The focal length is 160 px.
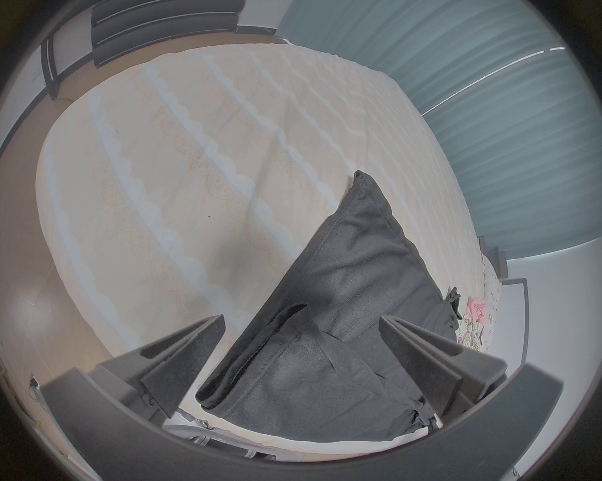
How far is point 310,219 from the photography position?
0.167m

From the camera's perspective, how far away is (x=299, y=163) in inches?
6.89

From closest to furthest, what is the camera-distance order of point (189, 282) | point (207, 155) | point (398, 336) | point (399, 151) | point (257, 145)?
point (398, 336) → point (189, 282) → point (207, 155) → point (257, 145) → point (399, 151)

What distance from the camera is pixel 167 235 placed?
0.103 m

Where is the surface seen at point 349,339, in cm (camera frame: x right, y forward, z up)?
(5.4, 15.5, -10.6)

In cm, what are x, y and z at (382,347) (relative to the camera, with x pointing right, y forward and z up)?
(11.1, 18.0, -14.3)

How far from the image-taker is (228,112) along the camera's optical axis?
0.145 meters

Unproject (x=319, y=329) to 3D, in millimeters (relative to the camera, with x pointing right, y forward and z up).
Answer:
(18, 141, -84)

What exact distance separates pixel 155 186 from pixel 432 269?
465mm

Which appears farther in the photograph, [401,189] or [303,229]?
[401,189]

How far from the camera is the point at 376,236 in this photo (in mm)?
196

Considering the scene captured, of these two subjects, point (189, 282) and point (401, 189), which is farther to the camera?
point (401, 189)

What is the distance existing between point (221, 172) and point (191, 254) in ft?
0.251

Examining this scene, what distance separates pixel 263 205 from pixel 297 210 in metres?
0.035

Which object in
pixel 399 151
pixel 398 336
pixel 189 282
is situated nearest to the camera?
pixel 398 336

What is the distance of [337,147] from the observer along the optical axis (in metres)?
0.214

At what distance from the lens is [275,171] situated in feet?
0.518

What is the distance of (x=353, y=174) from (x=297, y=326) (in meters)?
0.203

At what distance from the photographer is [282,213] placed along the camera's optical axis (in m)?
0.154

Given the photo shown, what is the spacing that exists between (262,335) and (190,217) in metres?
0.112

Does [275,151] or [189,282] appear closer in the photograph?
[189,282]

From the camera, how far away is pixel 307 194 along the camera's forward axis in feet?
0.564

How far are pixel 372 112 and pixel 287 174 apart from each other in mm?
341
